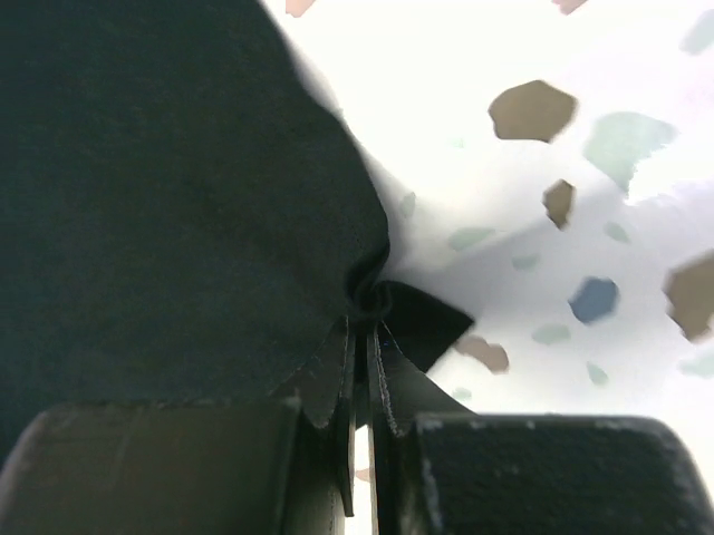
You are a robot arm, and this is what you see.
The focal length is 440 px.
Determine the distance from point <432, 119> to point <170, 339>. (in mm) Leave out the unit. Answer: 141
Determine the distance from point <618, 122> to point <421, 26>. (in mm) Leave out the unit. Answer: 57
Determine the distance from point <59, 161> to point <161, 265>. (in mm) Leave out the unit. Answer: 59
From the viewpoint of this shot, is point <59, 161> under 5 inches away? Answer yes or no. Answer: No
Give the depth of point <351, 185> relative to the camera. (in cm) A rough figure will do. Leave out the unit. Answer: 14
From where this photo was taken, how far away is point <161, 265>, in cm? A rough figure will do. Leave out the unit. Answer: 18
